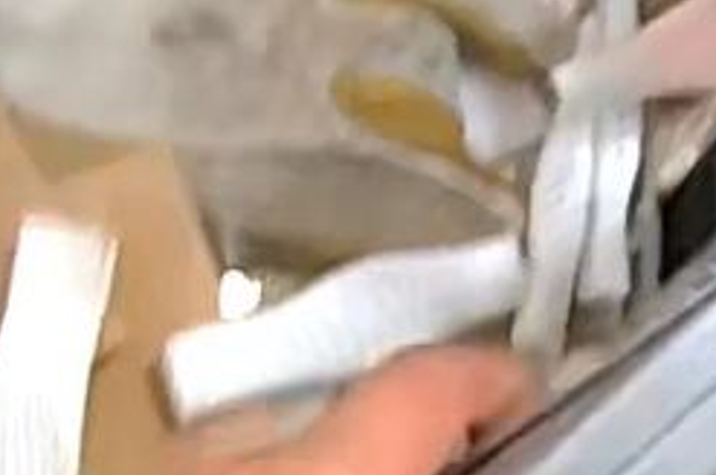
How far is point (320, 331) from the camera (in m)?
0.41
